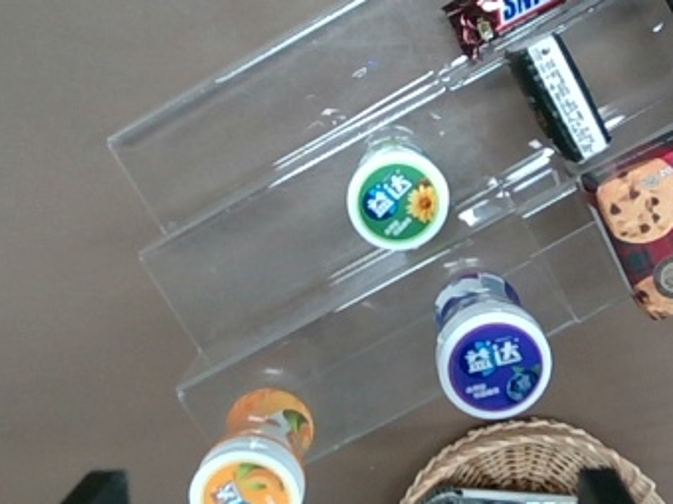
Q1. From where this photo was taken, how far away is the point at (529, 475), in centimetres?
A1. Estimated at 61.5 centimetres.

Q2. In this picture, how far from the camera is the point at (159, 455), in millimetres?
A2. About 649 millimetres from the camera.

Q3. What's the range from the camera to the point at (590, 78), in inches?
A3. 21.7 inches.

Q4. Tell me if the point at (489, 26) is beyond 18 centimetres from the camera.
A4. yep

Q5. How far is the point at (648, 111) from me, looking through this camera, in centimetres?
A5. The depth is 54.4 centimetres.

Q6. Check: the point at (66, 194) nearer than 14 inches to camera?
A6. nope

